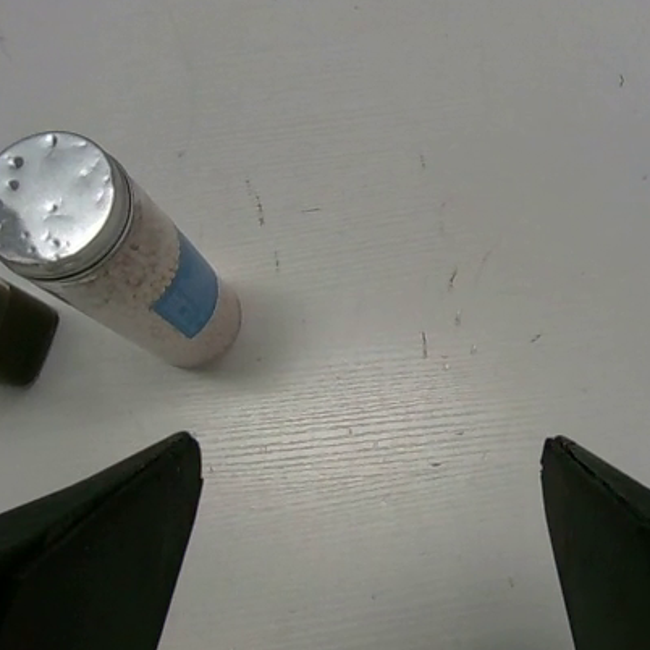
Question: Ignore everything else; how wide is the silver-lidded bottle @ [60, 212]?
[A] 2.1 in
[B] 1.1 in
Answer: [A]

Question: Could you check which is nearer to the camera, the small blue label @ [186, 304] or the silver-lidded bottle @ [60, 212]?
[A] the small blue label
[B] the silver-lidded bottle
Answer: [B]

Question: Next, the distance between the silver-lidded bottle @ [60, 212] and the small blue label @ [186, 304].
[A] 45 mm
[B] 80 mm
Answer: [B]

